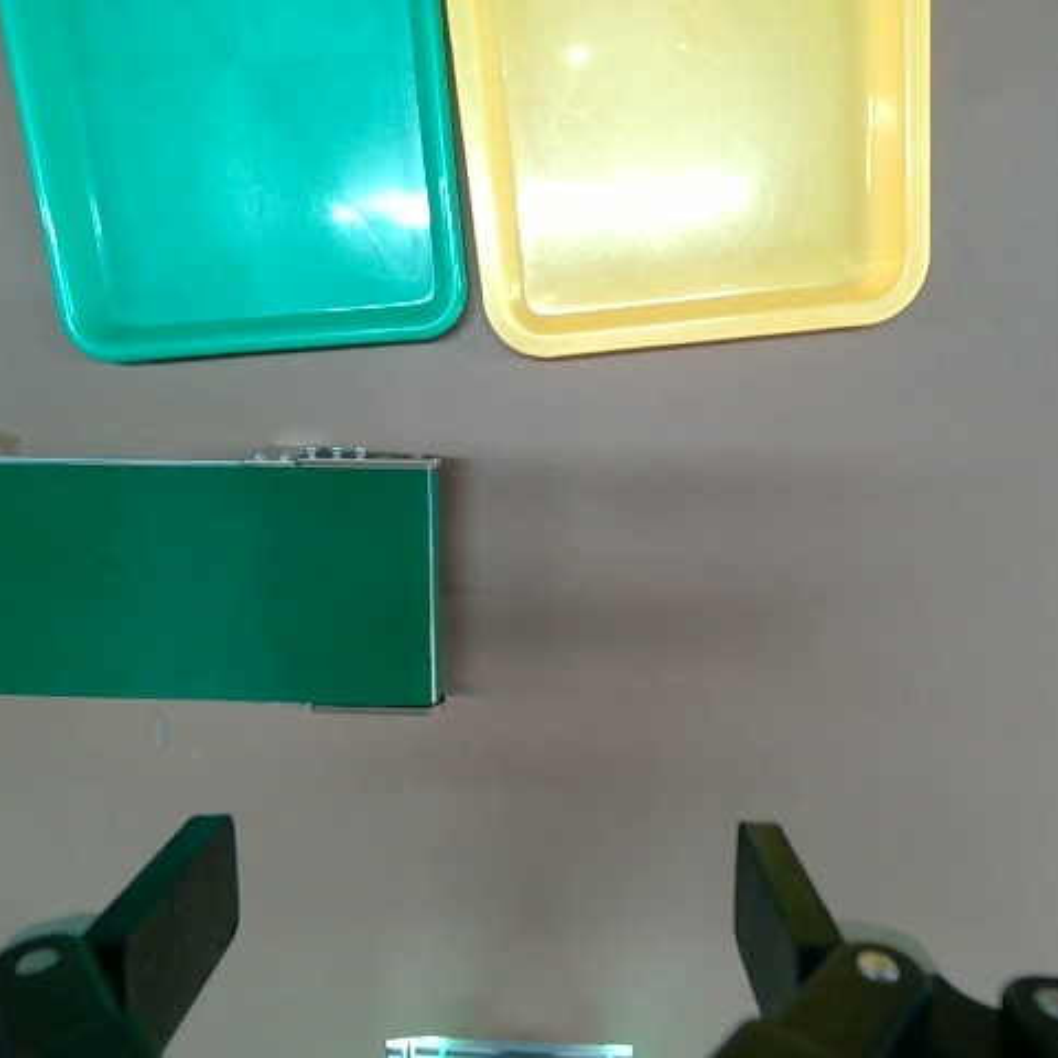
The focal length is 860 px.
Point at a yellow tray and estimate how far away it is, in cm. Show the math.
Location: (699, 170)
Edges: (470, 178), (929, 178)
Size in pixels = 929 − 470 = 459 px
Actual size ≈ 26.8 cm
Distance from the camera = focal length × actual size / size in pixels = 860 × 26.8 / 459 = 50.2 cm
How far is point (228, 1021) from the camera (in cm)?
67.8
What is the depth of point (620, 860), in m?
0.631
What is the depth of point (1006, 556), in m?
0.566
